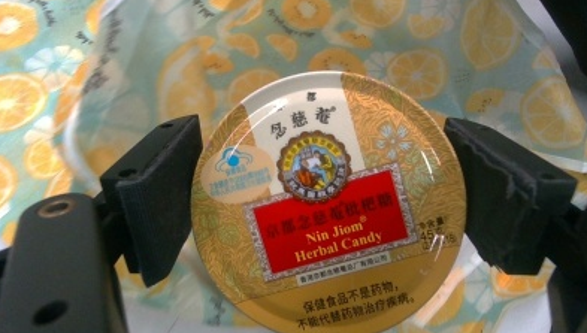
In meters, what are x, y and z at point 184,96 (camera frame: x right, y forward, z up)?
(-0.083, 0.248, 0.053)

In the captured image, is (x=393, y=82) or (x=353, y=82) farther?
(x=393, y=82)

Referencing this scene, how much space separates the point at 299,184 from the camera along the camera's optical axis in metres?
0.075

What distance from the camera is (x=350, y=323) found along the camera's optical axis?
0.256 feet

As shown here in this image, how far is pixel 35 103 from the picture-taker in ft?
0.789

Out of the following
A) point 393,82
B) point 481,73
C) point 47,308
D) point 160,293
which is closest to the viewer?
point 47,308

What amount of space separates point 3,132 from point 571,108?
15.04 inches

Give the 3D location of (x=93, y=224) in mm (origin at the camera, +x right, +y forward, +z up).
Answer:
(-38, 61, -11)

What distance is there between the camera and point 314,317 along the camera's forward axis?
0.078 m

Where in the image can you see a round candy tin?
(329,212)

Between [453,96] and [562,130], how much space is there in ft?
0.251

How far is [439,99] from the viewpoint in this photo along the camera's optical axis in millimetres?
260

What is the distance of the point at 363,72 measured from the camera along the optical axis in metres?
0.268

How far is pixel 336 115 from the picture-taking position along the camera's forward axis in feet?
0.243

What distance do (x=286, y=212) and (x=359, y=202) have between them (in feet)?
0.056

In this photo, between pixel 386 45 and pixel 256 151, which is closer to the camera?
pixel 256 151

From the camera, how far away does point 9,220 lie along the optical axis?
20.3 centimetres

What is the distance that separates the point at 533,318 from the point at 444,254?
188 mm
